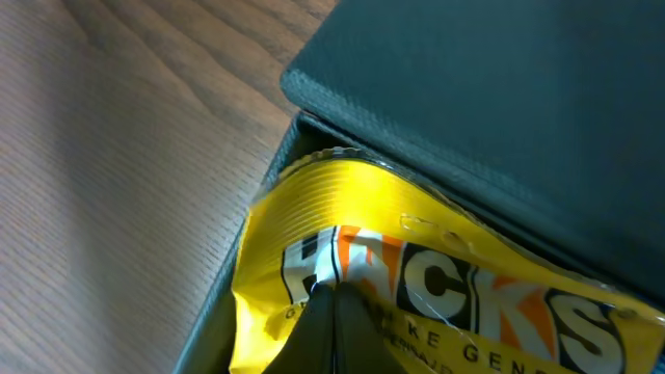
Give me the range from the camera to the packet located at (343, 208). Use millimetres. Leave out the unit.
91
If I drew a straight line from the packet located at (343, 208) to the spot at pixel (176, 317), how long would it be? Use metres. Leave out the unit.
0.12
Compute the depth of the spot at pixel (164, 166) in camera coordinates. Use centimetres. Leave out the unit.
16
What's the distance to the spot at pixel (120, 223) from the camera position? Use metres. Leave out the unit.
0.17
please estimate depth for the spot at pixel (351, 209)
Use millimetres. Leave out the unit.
91
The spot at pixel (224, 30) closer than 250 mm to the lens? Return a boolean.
true
